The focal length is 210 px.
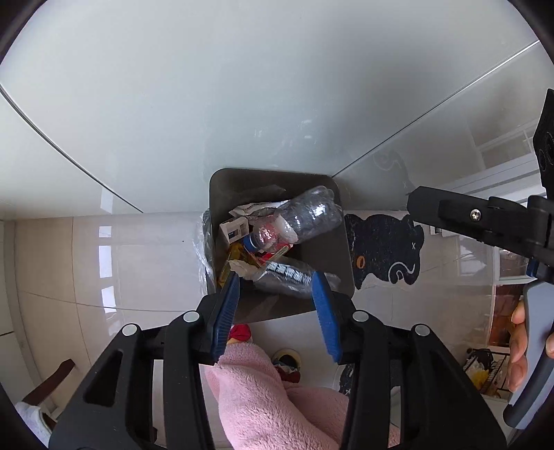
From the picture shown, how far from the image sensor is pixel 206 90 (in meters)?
0.125

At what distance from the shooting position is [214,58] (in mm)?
97

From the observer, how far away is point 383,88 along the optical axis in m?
0.126

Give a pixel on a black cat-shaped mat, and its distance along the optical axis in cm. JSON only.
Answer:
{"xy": [384, 249], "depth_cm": 75.9}

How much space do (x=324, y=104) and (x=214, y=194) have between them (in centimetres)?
18.2

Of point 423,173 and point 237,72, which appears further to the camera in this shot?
point 423,173

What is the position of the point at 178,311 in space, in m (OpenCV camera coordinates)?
(-0.290, 0.261, 0.538)

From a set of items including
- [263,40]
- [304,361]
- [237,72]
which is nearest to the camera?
[263,40]

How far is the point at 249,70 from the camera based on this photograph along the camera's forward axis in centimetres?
11.2

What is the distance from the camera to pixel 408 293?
77.7cm

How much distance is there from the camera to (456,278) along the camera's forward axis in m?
0.930

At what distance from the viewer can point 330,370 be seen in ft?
2.078

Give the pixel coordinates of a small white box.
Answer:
(234, 230)

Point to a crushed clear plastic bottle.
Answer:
(305, 215)

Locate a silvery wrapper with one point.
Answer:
[287, 277]

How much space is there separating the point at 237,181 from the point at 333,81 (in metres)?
0.203

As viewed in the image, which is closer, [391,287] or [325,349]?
[325,349]

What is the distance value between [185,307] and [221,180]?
45.2 cm

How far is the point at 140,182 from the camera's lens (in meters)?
0.277

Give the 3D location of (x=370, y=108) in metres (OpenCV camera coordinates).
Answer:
(0.082, -0.100, 0.155)

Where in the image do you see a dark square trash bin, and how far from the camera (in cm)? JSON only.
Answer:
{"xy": [322, 256], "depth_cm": 34.9}

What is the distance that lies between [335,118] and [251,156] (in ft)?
0.367
